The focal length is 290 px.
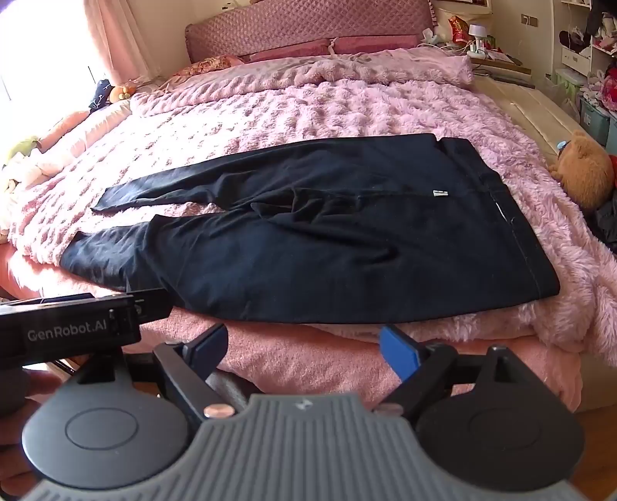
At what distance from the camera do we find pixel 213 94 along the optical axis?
1.075 m

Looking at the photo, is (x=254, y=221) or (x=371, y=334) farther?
(x=254, y=221)

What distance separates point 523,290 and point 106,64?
2280 mm

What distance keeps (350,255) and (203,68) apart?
205.5 cm

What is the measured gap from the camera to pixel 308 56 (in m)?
1.370

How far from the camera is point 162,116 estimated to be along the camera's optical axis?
111.1 centimetres

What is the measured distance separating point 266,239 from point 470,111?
586 millimetres

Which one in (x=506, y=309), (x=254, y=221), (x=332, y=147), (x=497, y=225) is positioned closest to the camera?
(x=506, y=309)

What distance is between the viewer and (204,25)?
1.745 m

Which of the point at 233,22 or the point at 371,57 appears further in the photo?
the point at 233,22

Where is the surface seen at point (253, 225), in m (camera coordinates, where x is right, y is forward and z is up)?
(-0.076, 0.429, 0.051)

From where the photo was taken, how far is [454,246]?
306mm

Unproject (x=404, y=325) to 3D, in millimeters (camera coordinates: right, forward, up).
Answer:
(104, 284, -69)

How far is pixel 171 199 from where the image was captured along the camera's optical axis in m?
0.541

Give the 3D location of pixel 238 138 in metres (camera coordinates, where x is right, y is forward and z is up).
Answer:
(-0.171, 0.691, 0.313)

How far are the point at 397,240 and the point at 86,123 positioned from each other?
6.460ft

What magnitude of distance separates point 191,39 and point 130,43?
0.729m

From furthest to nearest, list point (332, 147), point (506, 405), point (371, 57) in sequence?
point (371, 57), point (332, 147), point (506, 405)

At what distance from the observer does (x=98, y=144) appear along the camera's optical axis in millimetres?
1127

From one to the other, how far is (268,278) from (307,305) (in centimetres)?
6.7

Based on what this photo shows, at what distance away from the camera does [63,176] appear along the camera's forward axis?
911mm

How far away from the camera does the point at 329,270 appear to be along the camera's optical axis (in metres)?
0.343
